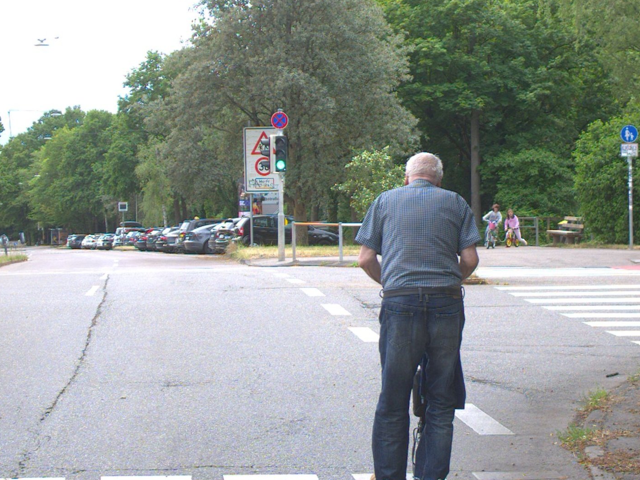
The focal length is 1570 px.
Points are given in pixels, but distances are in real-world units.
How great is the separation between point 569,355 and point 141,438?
6515mm

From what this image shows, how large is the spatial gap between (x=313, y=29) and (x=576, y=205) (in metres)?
13.5

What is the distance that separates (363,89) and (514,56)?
36.1 ft

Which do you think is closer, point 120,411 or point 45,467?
point 45,467

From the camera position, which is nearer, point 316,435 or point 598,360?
point 316,435

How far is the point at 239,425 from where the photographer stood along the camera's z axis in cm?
1089

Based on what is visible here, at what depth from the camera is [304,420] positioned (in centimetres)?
1115

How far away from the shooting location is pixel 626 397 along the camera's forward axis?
12200 millimetres

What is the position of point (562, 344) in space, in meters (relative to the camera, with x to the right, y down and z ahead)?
(2.58, 1.11, 16.69)

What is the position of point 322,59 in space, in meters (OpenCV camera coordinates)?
(0.07, -5.22, 45.58)

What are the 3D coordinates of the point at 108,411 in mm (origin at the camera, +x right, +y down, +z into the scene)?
(-1574, 1266, 11655)

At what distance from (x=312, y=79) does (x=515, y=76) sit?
12885 mm

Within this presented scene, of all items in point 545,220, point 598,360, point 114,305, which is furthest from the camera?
point 545,220

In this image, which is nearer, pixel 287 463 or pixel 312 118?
pixel 287 463

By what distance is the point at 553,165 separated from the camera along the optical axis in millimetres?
54412

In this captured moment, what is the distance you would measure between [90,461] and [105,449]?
1.47 feet

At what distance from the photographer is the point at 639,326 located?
18.7 meters

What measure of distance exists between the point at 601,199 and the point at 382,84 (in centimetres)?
750

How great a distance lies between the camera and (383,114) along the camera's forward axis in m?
46.8

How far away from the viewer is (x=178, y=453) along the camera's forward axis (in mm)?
9704

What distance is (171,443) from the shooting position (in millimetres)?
10028

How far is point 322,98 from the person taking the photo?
148 feet

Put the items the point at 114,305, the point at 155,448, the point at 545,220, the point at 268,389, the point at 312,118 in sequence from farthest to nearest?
the point at 545,220
the point at 312,118
the point at 114,305
the point at 268,389
the point at 155,448
